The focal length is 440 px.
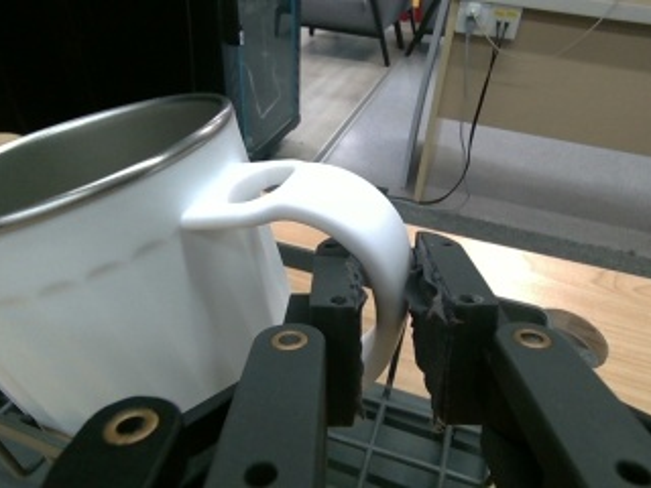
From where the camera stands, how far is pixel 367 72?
299.0cm

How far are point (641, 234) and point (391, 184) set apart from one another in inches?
38.15

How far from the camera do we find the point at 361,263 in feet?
0.310

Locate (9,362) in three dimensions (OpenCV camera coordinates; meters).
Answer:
(-0.076, 0.029, 0.110)

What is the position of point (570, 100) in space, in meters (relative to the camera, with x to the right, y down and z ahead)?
(0.747, -0.438, 1.302)

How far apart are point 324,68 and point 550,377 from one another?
3202 millimetres

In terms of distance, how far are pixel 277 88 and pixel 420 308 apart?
183.1 centimetres

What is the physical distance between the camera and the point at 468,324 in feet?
0.241

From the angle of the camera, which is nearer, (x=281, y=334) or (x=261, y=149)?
(x=281, y=334)

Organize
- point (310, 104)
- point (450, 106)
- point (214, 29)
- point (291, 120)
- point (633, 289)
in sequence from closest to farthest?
point (633, 289)
point (214, 29)
point (450, 106)
point (291, 120)
point (310, 104)

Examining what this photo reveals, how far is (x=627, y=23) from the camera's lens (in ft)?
3.746

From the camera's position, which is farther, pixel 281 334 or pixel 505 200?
pixel 505 200

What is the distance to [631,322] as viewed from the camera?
0.936ft

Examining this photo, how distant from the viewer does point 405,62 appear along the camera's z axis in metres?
3.254

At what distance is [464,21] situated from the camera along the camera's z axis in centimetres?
123.9

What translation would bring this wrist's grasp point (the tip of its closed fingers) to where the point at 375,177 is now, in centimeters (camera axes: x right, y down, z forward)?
(19.3, -28.0, 171.6)

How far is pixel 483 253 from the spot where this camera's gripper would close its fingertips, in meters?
0.253

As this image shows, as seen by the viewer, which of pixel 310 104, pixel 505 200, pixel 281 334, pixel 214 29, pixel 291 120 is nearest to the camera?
pixel 281 334

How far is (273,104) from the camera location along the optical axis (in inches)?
70.71

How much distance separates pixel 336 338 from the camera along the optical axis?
3.11 inches

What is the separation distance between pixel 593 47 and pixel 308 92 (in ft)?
5.519

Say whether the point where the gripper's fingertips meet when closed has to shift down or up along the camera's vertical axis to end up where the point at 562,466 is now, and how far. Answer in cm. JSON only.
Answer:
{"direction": "down", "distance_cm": 1.9}

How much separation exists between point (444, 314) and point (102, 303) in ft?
0.231

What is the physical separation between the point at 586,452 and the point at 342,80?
9.780 ft

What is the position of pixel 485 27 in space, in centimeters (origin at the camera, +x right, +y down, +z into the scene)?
(45.7, -62.0, 123.5)

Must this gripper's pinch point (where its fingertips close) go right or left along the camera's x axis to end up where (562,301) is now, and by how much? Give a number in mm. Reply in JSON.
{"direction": "right", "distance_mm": 151}

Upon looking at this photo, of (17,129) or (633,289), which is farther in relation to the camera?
(17,129)
